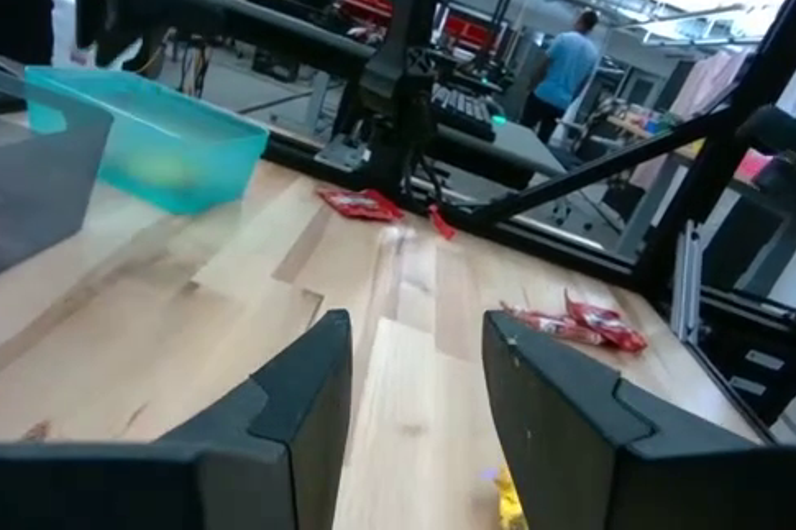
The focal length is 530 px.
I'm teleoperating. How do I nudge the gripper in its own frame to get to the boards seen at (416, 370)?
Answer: 1.9 centimetres right; 14.3 centimetres down; 20.1 centimetres forward.
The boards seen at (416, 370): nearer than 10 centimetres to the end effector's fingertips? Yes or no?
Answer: No.
